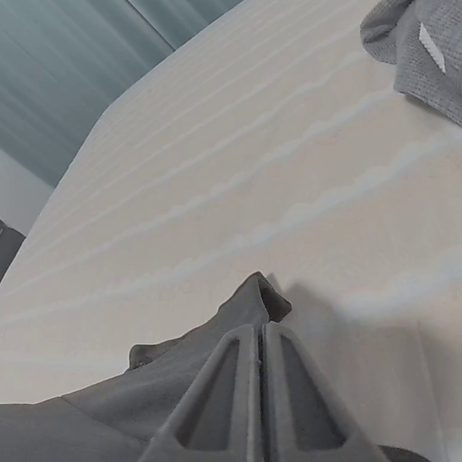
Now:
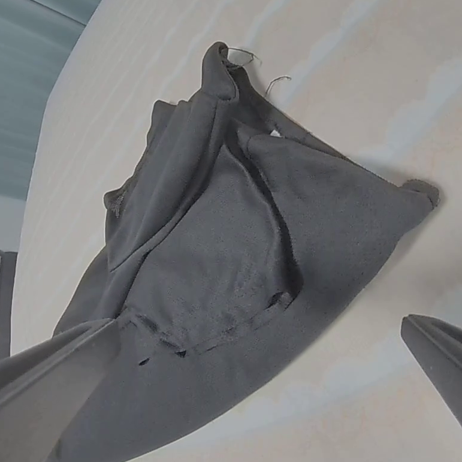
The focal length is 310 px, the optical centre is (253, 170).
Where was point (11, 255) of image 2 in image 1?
[13, 237]
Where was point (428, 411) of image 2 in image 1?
out of view
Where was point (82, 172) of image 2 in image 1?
[94, 300]
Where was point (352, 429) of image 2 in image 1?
out of view
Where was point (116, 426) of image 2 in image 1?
out of view
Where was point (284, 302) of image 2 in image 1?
out of view
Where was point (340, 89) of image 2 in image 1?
out of view
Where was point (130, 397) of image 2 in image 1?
out of view
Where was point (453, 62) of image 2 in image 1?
out of view
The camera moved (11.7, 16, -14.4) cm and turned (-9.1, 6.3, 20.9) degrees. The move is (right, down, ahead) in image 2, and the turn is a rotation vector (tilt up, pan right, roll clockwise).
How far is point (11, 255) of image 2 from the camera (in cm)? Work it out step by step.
Same point in image 1: (13, 237)
Lens distortion: too large to triangulate
Depth ≈ 187.4 cm
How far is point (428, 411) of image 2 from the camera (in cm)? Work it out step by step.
Same point in image 1: out of view, so can't triangulate
Depth ≈ 9.2 cm
